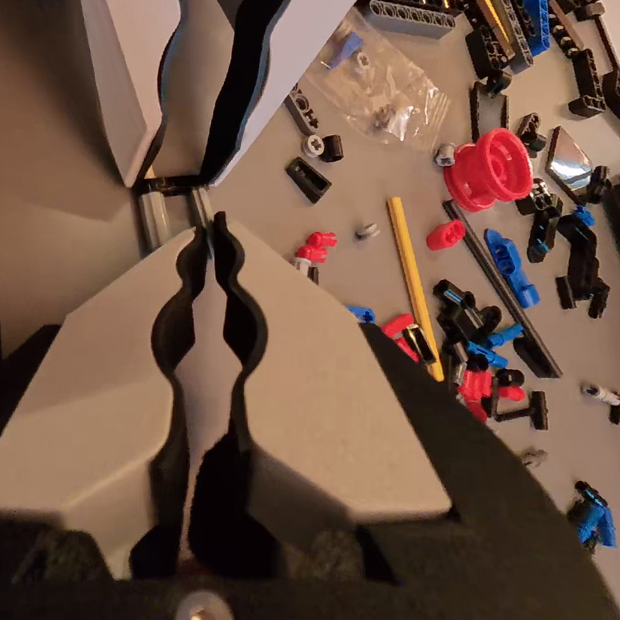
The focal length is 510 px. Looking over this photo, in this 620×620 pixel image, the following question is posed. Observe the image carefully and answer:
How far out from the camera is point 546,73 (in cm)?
30.3

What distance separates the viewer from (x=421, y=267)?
0.215 meters

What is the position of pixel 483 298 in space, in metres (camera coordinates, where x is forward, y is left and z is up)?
(0.237, -0.069, 0.007)

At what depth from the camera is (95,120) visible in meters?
0.134

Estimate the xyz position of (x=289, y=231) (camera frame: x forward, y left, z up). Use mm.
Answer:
(175, 9, 28)

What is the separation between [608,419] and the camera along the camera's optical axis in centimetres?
28.2

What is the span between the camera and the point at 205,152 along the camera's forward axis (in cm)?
14.7

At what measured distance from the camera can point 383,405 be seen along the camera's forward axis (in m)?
0.083

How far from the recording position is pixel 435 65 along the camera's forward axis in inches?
9.50

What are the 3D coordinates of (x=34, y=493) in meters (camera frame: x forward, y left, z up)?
(0.061, 0.036, -0.023)

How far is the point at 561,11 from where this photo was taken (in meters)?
0.309

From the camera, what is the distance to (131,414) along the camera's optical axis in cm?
7.3
